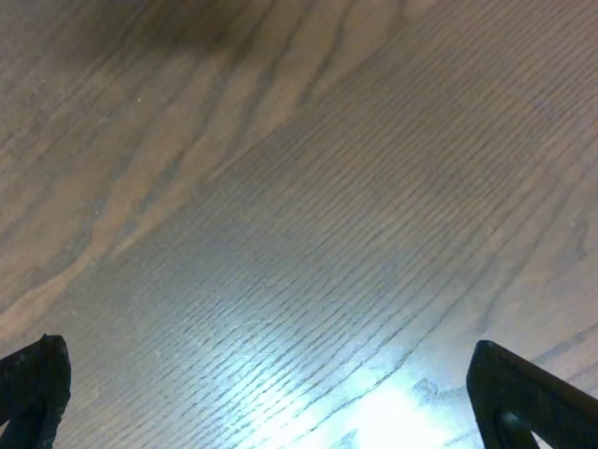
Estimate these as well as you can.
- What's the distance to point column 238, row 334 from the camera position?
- The depth is 24.9 centimeters.
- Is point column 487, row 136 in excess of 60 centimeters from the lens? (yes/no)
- no
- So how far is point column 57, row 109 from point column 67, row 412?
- 18.7 centimeters or so.
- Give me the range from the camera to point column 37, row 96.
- 21.8 centimeters.
